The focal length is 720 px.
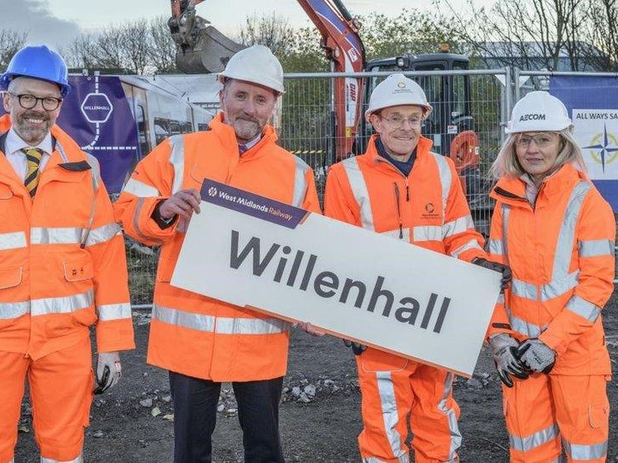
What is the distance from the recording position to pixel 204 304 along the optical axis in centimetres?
320

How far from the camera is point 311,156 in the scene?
7.98 m

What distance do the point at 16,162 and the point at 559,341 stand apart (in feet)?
8.20

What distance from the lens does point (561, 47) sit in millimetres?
20275

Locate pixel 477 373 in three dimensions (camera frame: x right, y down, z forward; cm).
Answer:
(141, 119, 606)

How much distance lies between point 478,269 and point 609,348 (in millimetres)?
3976

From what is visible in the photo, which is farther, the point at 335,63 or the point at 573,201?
the point at 335,63

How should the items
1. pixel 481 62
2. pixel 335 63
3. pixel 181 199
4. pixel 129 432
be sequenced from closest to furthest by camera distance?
pixel 181 199 < pixel 129 432 < pixel 335 63 < pixel 481 62

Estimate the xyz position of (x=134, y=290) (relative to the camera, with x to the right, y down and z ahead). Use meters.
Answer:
(-2.14, 0.73, 8.86)

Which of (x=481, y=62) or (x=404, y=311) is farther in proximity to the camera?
(x=481, y=62)

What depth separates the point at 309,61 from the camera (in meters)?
33.4

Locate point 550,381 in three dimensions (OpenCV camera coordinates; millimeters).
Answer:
(1110, 692, 3330)

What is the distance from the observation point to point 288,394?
222 inches

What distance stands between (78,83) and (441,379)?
5.33 meters

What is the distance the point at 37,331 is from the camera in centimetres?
304

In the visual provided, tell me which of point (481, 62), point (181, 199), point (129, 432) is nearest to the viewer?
point (181, 199)

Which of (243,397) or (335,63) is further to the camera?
(335,63)

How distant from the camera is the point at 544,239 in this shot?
3.31 metres

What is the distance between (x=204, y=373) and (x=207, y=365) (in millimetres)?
34

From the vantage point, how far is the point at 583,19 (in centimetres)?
1984

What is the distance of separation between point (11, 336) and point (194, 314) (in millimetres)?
767

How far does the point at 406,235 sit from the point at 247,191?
0.88 metres

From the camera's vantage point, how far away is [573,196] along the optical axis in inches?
131
